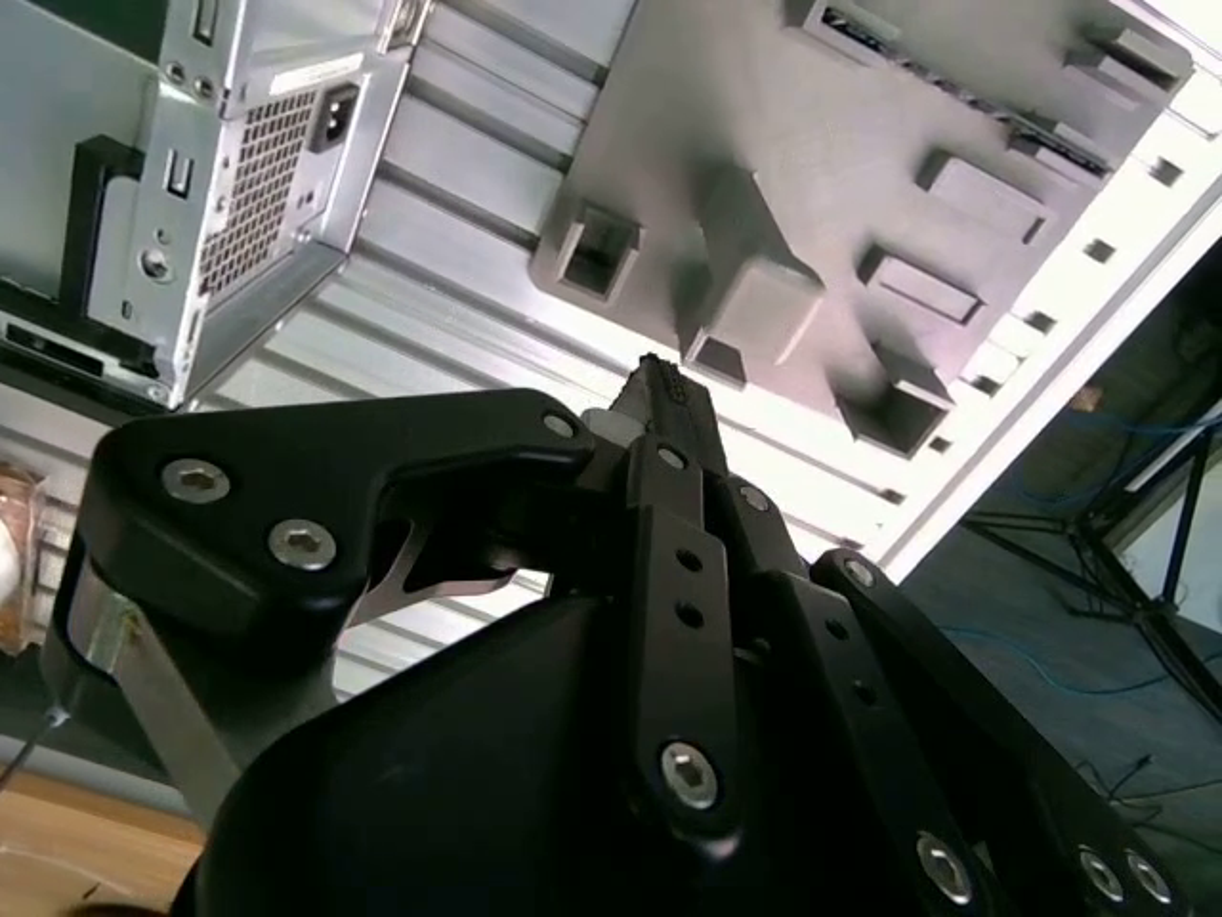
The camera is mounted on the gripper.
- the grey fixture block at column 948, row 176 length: 6.0 cm.
